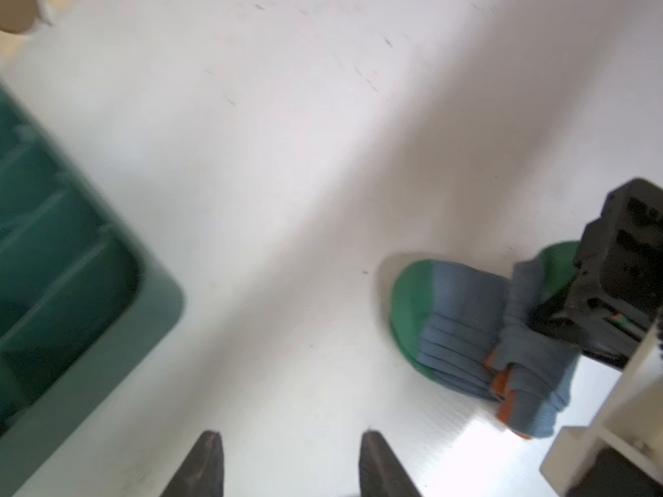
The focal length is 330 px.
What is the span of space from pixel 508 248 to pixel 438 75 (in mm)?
173

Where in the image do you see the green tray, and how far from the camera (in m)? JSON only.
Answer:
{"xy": [76, 429], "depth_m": 0.241}

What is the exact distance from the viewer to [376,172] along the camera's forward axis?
1.028 feet

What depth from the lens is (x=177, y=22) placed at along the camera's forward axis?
0.377 metres

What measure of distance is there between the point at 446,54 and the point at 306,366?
0.315m

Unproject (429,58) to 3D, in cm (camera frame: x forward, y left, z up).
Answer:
(35.4, -9.5, 17.8)

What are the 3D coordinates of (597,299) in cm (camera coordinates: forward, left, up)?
(16.7, -12.0, -2.3)

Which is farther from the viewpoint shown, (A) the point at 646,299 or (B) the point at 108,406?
(B) the point at 108,406

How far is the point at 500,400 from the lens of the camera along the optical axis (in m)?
0.252

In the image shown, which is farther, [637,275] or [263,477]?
[263,477]

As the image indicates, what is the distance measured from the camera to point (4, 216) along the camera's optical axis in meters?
0.257

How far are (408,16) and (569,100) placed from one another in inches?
6.85

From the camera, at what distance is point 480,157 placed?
318 millimetres

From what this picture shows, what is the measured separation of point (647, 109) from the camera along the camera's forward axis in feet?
1.095

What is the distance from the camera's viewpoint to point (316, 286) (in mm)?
281

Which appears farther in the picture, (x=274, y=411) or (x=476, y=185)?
(x=476, y=185)

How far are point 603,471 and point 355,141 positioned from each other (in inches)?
10.60

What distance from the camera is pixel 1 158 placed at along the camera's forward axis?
0.276 m
